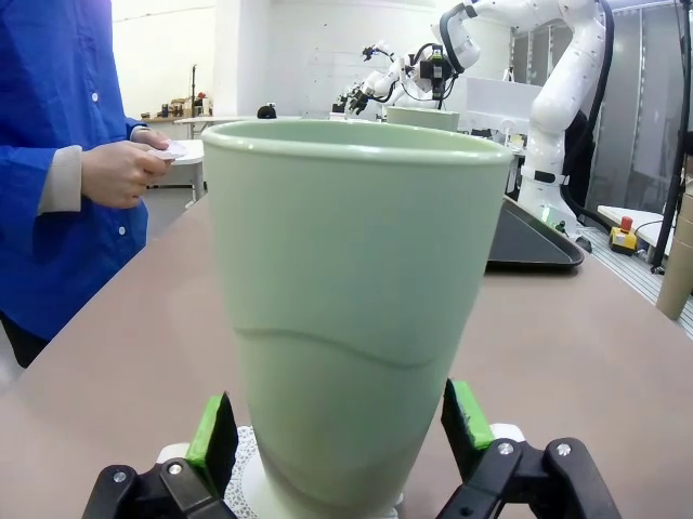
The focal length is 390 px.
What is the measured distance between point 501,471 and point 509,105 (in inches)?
103.11

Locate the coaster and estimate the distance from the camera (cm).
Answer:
(246, 476), 17.0 cm

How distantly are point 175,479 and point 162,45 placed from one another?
545.0cm

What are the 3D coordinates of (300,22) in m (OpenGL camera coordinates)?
(-0.614, 3.346, -4.698)

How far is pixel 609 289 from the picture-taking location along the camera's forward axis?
0.386 m

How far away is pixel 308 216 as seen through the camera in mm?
73

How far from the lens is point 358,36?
4801 millimetres

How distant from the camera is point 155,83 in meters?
4.269

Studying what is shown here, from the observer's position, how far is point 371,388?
92mm

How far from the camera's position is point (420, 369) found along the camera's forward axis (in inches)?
3.74

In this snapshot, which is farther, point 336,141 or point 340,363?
point 336,141

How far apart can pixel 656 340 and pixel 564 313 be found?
105 millimetres

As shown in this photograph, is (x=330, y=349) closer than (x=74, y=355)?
Yes

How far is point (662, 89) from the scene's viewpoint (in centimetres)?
228.1

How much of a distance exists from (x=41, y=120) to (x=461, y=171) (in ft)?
1.700

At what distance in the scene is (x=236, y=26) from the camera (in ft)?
11.282

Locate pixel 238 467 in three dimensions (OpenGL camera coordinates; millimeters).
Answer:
(-53, -102, -174)
